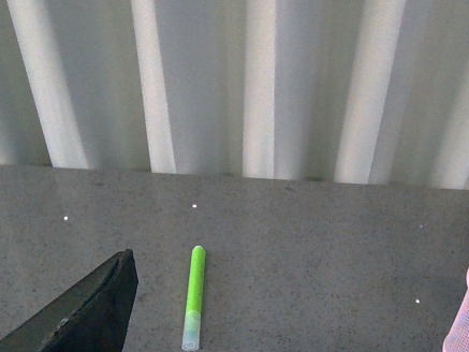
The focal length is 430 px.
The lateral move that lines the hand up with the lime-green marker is 8.3 centimeters to the left.
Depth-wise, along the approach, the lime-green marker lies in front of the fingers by 24.3 centimeters.
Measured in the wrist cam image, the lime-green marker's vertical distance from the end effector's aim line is 25.8 centimeters down.
